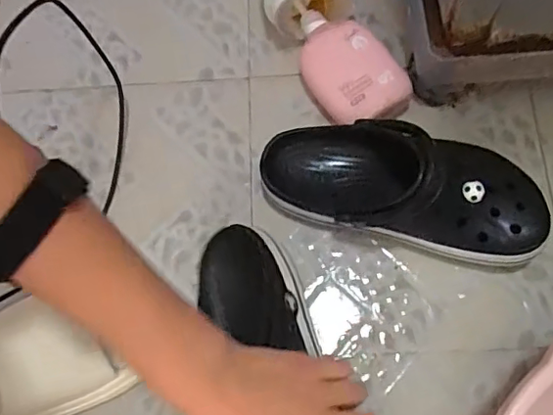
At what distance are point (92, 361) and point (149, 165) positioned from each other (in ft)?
0.686

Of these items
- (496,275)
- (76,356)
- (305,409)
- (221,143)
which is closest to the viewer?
(305,409)

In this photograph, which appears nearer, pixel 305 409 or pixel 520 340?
pixel 305 409

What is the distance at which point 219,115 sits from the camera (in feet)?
1.972

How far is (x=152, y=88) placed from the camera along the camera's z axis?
620 mm

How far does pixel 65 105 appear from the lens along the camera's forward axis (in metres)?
0.603

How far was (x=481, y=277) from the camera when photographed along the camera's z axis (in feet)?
1.759

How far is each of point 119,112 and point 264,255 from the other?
257 millimetres

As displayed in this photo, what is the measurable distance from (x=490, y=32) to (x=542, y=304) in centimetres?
25.8

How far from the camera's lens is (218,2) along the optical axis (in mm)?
642

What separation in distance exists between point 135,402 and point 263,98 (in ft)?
1.100

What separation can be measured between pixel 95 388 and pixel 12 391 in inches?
2.60

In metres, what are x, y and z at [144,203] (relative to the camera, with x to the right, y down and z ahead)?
(-0.136, -0.005, 0.565)

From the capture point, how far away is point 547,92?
58.7 centimetres

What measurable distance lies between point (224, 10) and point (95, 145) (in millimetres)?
218

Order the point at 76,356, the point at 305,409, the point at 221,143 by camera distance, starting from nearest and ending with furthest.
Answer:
1. the point at 305,409
2. the point at 76,356
3. the point at 221,143

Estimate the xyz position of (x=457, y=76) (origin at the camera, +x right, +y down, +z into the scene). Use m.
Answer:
(0.181, -0.131, 0.544)

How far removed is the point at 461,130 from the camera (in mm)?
571

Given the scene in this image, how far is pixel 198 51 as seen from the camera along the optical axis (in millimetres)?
637

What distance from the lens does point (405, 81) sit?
557mm

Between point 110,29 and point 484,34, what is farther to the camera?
point 110,29

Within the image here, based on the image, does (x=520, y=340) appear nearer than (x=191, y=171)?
Yes

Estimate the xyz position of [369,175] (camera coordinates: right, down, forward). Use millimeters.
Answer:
(90, -31, 526)
